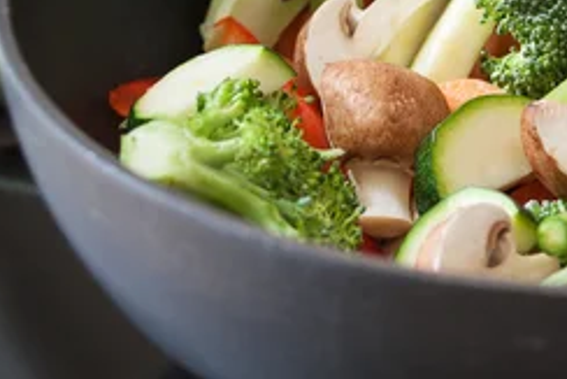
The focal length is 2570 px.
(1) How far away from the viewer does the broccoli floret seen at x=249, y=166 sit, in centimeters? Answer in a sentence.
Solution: The camera sees the broccoli floret seen at x=249, y=166 at a depth of 58.2 cm.
